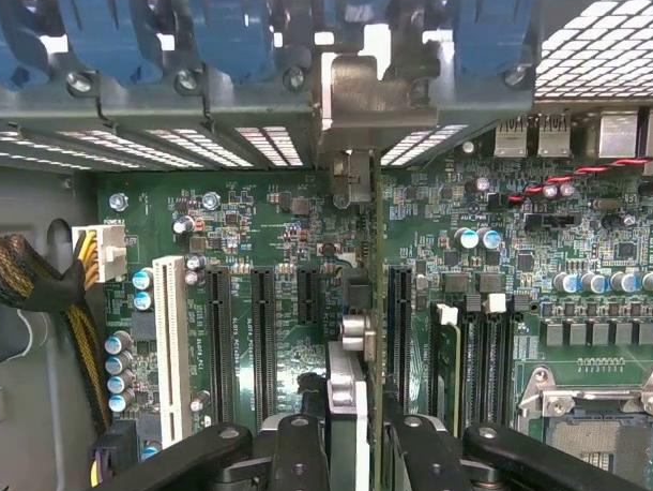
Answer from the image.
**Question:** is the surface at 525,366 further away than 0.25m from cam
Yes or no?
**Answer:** No

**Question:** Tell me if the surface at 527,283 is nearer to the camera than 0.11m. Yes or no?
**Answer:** No

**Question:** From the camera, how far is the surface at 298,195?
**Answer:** 0.189m

